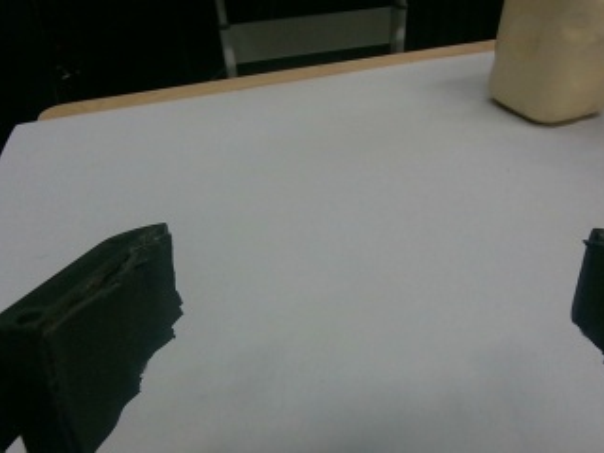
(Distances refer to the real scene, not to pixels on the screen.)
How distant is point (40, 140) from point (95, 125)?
0.142ft

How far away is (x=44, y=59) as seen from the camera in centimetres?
118.7

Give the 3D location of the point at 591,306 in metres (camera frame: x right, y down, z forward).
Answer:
(0.060, 0.017, 0.080)

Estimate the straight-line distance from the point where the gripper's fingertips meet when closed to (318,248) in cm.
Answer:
11.6

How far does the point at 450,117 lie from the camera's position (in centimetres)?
34.6

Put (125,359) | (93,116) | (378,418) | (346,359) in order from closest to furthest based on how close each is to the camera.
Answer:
(125,359), (378,418), (346,359), (93,116)

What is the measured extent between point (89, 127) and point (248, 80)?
19.8 centimetres

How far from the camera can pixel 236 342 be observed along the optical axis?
183 mm

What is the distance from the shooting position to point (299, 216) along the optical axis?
251 mm

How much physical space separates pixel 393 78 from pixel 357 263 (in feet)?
0.93

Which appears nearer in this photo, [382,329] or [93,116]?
[382,329]

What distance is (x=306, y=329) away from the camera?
0.607 feet

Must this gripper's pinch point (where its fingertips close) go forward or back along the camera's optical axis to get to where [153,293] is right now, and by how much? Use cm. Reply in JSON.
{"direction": "back", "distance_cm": 2.9}

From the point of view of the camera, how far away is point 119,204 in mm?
272

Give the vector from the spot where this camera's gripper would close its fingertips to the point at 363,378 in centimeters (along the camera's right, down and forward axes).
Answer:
(0.5, 5.5, 5.3)

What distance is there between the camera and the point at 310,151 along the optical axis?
0.31 m

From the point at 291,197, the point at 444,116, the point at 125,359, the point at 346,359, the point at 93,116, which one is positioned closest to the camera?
the point at 125,359

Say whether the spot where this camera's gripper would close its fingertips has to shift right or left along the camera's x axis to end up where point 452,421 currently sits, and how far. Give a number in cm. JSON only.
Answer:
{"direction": "right", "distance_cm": 3.6}

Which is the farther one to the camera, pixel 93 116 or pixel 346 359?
pixel 93 116

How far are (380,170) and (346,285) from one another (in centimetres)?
11.2

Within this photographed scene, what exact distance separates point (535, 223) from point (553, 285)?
0.163ft

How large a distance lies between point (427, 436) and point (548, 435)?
44mm

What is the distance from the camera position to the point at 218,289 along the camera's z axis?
0.683ft

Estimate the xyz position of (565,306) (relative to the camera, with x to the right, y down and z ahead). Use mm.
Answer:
(124, 38, 182)

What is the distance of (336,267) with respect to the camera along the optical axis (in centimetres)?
21.4

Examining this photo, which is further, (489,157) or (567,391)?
(489,157)

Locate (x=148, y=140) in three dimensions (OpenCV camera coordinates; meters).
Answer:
(-0.124, -0.070, 0.342)
